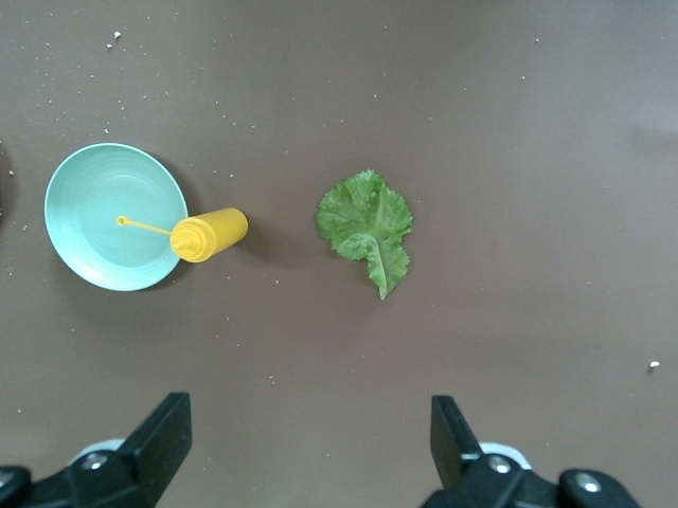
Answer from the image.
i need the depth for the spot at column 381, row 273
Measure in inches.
21.6 in
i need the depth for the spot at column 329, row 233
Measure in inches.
21.8 in
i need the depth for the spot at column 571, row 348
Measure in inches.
22.5 in
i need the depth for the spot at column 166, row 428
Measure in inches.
5.1 in
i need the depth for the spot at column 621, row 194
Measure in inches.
20.9 in
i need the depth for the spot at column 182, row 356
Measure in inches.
23.8 in
